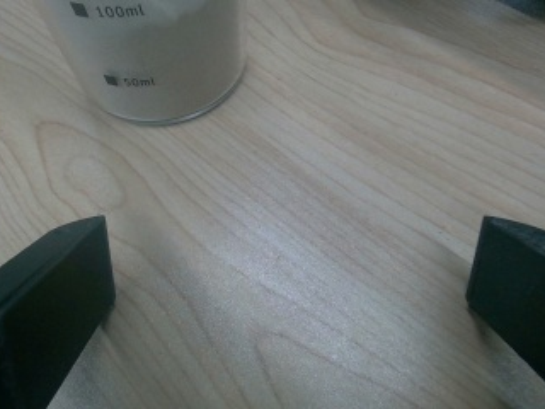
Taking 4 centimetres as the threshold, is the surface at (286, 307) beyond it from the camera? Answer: yes
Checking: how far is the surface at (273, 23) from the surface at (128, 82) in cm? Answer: 6.5 centimetres
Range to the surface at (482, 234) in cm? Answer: 8.0 centimetres
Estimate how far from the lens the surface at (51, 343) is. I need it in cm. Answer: 6.1 centimetres
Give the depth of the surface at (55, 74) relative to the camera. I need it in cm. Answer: 12.5 centimetres
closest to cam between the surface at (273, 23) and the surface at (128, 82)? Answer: the surface at (128, 82)
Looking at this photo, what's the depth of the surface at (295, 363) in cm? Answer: 8.6 centimetres
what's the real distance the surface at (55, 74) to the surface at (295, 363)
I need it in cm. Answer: 12.2 centimetres
